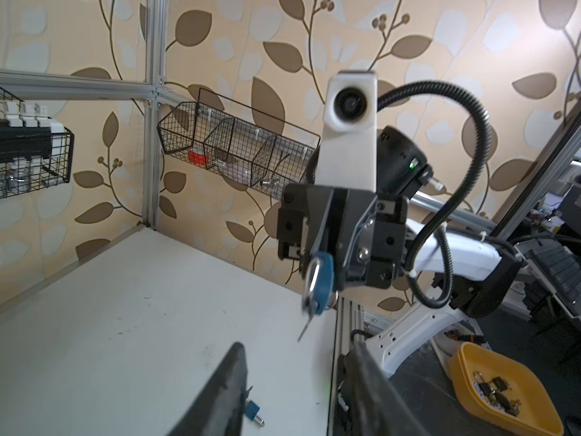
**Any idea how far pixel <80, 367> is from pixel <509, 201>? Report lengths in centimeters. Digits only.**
102.0

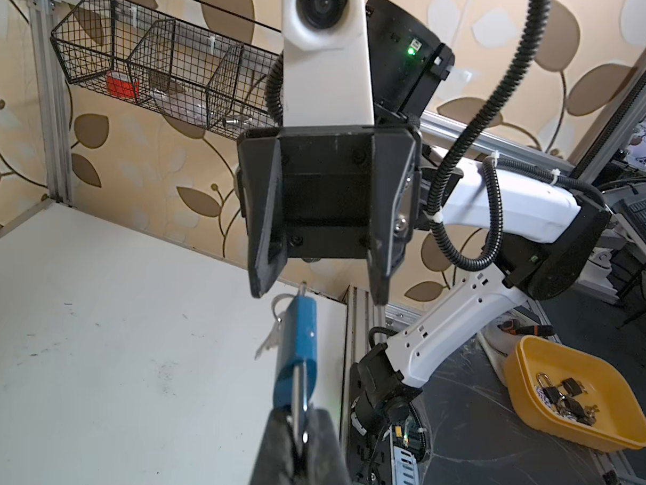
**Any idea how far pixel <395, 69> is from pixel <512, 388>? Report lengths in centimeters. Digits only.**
72.2

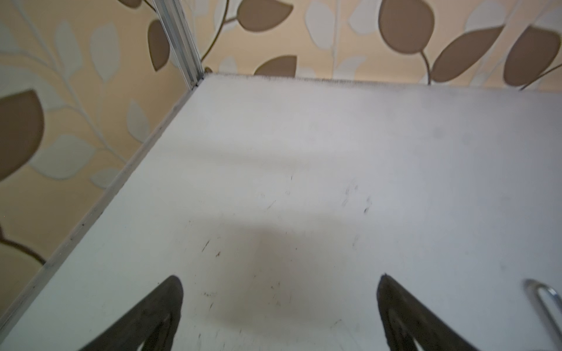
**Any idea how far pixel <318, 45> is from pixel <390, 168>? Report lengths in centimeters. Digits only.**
27.7

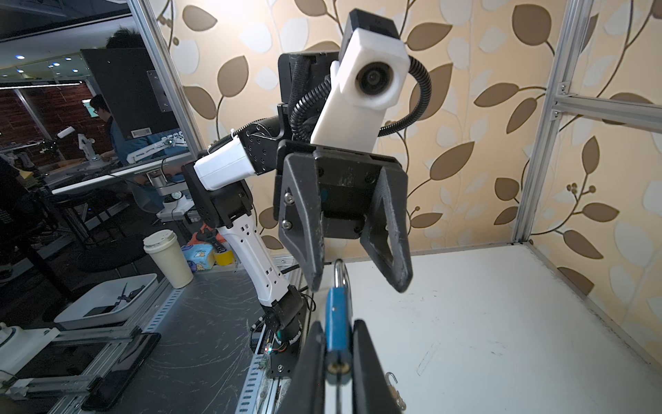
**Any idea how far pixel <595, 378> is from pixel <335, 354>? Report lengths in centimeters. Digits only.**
68.8

